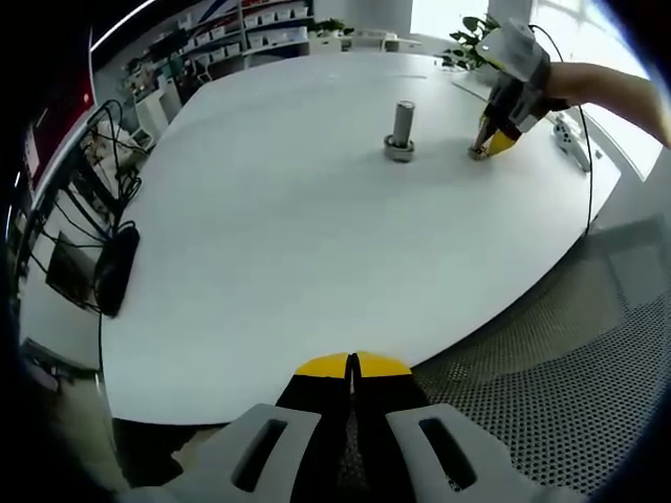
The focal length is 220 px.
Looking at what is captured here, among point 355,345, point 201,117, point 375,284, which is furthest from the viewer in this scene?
point 201,117

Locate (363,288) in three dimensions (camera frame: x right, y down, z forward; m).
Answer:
(0.011, 0.025, 0.159)

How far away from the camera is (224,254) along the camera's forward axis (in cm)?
17.6

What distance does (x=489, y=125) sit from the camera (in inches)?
9.05

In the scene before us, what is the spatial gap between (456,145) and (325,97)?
25.6 cm

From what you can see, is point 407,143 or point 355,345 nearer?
point 355,345

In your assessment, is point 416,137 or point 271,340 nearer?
point 271,340

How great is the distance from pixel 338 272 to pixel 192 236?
157mm

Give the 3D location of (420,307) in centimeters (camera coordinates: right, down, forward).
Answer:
(5.3, 3.8, 15.1)

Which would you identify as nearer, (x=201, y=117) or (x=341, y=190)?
(x=341, y=190)

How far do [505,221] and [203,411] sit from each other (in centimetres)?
32.8

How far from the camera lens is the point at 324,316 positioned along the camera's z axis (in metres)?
0.15

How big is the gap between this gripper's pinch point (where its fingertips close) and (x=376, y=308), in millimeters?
38

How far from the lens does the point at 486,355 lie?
0.431 feet

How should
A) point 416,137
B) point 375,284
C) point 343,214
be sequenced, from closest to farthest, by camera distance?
point 375,284, point 343,214, point 416,137

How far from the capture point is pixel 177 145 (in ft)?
0.99

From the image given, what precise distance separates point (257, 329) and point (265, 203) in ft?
0.39

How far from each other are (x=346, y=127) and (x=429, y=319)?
265 millimetres

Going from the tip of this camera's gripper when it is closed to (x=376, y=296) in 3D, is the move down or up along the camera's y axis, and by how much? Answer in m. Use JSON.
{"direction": "up", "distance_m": 0.021}

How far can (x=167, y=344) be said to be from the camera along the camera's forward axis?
0.13 metres

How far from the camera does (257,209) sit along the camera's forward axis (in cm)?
20.0

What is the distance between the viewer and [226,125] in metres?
0.31

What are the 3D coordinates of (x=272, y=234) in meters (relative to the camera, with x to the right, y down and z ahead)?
(-0.066, -0.018, 0.185)

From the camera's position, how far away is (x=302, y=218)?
19.2 cm

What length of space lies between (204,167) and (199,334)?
0.23 m

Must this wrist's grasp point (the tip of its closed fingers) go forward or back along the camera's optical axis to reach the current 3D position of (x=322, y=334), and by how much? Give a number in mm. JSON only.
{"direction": "forward", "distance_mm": 19}

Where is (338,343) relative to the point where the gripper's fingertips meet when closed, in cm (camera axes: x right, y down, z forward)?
(-0.4, 0.9, 1.6)
